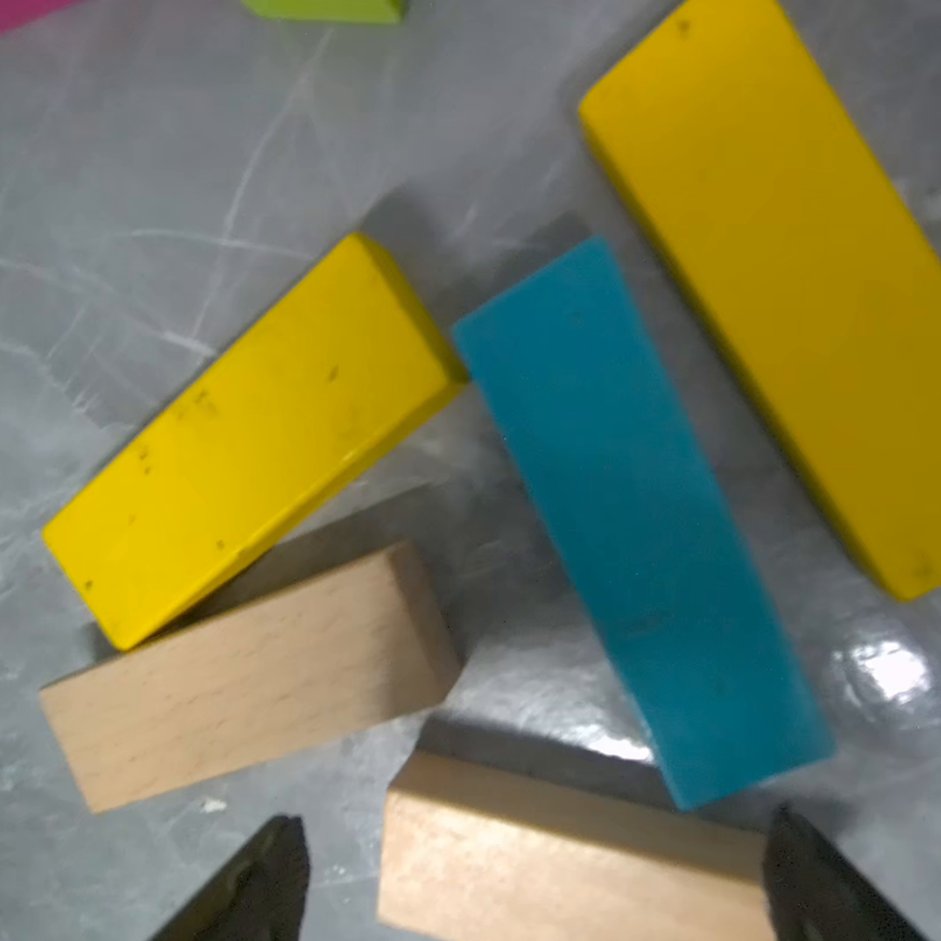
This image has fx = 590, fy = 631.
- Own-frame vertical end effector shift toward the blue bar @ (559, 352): up
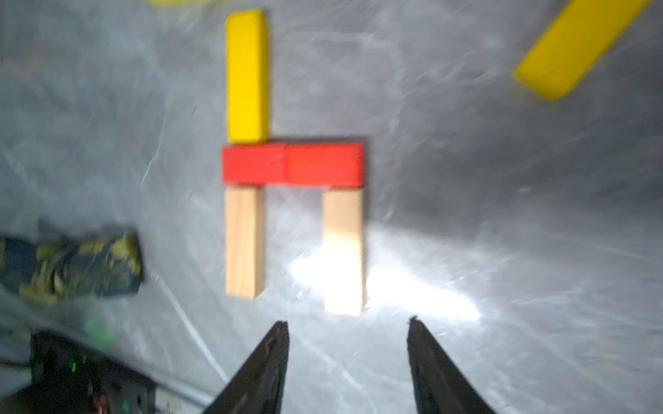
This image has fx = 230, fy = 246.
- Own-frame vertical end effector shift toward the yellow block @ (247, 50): up
